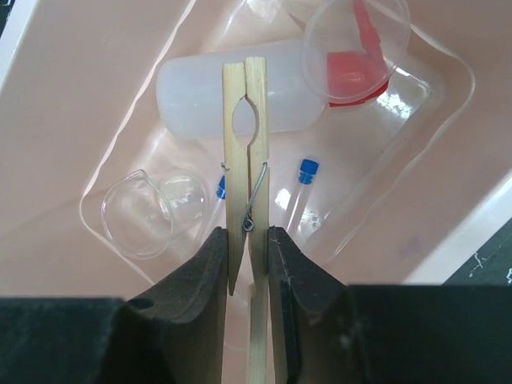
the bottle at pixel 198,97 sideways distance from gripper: Left: 3 centimeters.
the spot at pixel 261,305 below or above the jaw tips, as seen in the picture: Below.
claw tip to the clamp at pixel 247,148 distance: 3 centimeters.
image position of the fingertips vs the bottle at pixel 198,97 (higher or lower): Lower.
